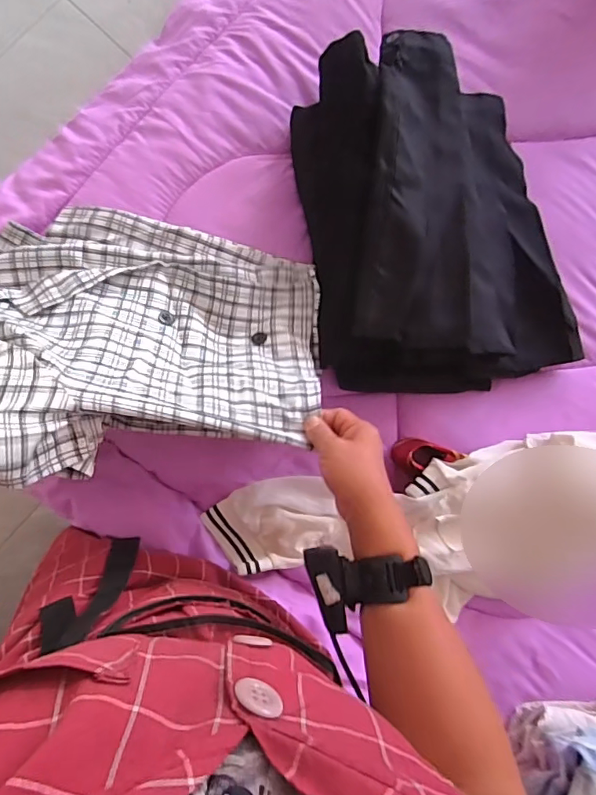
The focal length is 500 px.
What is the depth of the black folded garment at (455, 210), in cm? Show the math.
Edges: (432, 31), (432, 394)
Actual size ≈ 43.4 cm
Size in the image = 394 − 31 = 363 px
Depth = focal length × actual size / size in the image = 500 × 43.4 / 363 = 59.8 cm
